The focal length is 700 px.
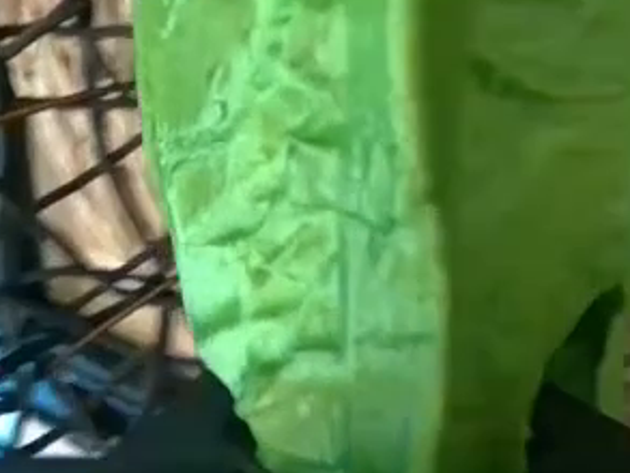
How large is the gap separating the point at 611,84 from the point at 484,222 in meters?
0.022

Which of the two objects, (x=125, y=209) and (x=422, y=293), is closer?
(x=422, y=293)

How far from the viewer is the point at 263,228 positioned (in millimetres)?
79

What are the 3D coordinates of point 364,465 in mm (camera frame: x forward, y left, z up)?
(78, -5, -25)

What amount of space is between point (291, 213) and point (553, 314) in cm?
3.2

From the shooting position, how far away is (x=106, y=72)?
0.666ft

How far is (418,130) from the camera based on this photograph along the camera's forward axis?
70 mm

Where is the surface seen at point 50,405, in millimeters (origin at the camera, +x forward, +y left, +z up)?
(319, 121, -77)

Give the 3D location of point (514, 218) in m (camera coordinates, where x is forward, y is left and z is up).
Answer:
(0.077, -0.022, 0.002)

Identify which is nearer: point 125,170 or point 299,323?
point 299,323

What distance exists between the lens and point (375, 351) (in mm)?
76

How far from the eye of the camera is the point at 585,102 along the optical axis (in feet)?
0.254

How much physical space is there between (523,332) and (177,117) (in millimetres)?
48

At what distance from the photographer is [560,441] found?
2.99 inches

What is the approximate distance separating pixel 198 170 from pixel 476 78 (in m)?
0.034

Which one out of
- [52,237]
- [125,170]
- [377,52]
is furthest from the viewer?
[52,237]

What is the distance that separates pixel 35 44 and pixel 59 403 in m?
0.175

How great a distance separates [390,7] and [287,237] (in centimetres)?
2.7

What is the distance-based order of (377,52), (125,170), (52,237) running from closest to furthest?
(377,52)
(125,170)
(52,237)

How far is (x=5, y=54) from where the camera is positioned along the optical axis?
22.0cm

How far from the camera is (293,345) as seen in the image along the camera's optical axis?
0.078 meters

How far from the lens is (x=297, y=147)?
0.076 meters

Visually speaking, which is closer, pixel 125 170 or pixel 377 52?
pixel 377 52
